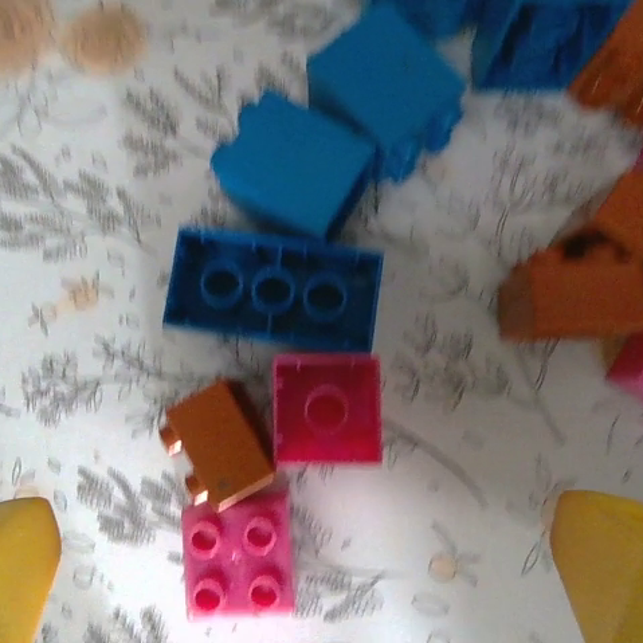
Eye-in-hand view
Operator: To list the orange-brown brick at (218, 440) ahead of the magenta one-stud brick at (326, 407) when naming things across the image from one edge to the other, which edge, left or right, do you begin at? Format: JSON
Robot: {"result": "left"}
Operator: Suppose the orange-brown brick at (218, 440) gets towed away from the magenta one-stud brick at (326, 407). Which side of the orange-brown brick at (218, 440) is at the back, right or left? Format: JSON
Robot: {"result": "right"}
